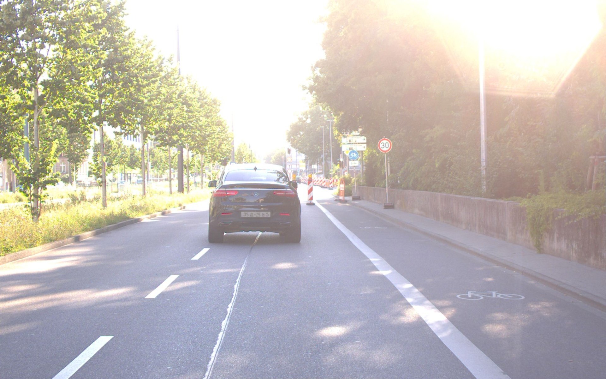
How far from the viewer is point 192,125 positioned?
184ft

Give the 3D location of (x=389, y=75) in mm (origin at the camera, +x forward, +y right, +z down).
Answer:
(49211, 4027, -4967)

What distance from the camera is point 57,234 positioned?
22528 mm

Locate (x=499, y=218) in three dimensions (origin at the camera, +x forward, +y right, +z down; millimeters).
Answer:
(23077, 4236, 698)

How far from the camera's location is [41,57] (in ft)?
84.2

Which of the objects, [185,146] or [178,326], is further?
[185,146]

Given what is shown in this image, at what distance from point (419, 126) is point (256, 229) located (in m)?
19.5

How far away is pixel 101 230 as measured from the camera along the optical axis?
85.6ft

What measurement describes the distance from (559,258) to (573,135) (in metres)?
5.04

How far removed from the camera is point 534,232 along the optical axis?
19.5 meters

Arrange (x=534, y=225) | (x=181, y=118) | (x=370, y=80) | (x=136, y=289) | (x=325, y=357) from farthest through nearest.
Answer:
(x=370, y=80) → (x=181, y=118) → (x=534, y=225) → (x=136, y=289) → (x=325, y=357)

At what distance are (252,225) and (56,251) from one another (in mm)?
3979

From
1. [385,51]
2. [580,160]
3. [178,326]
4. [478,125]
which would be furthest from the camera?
[385,51]

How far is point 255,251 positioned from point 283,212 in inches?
54.0

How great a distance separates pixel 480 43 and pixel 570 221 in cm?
1530

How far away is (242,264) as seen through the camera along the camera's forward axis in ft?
58.7

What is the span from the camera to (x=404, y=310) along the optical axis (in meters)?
11.9

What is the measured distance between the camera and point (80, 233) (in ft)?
79.7

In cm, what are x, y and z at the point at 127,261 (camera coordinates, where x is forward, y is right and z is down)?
(1870, -299, 130)

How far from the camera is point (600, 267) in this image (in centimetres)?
1539

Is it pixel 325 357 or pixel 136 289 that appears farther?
pixel 136 289

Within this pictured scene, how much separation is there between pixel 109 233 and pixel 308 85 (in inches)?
1457

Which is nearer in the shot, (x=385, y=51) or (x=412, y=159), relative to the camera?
(x=385, y=51)
